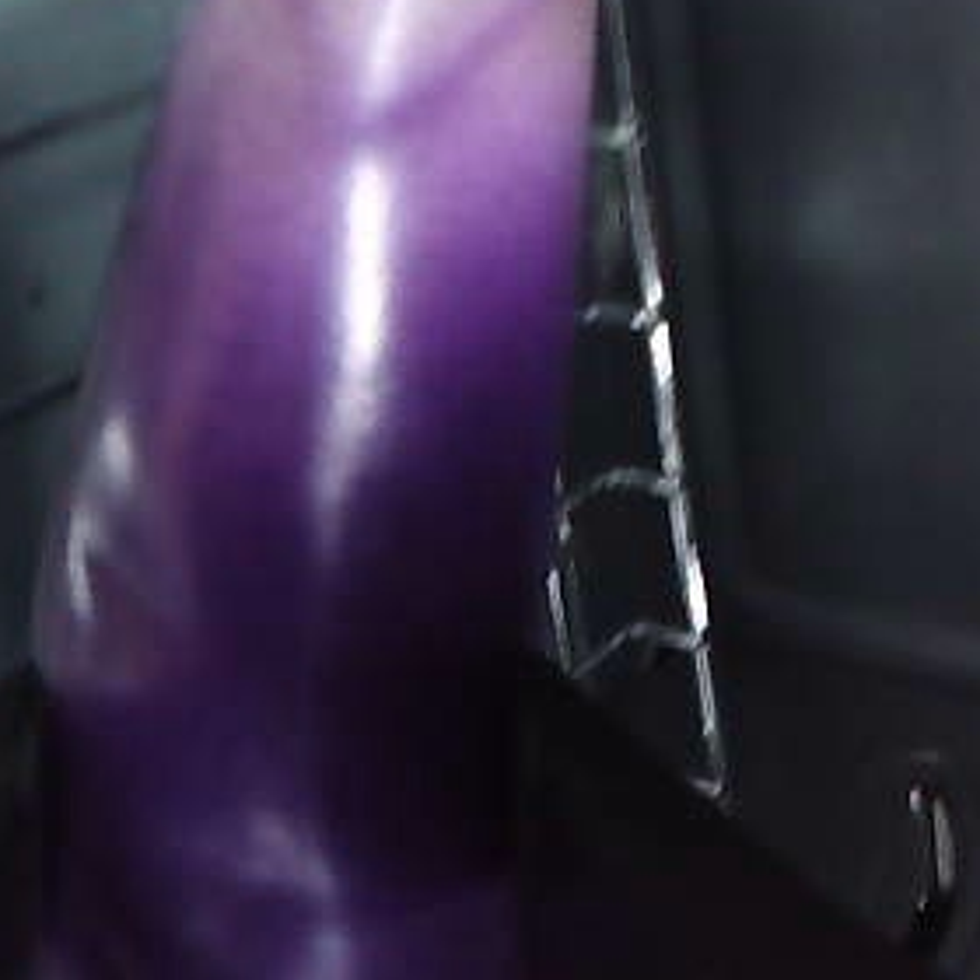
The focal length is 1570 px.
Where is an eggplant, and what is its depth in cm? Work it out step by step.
Pixel: (327, 554)
Opposite edges: (102, 323), (566, 362)
Span in pixels = sqrt((566 - 102)**2 + (362 - 323)**2) = 466 px
True span ~ 3.1 cm
Depth = focal length * true span / span in pixels = 1570 * 3.1 / 466 = 10.4 cm
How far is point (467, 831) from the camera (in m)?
0.10
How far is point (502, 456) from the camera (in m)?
0.10
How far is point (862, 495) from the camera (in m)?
0.27
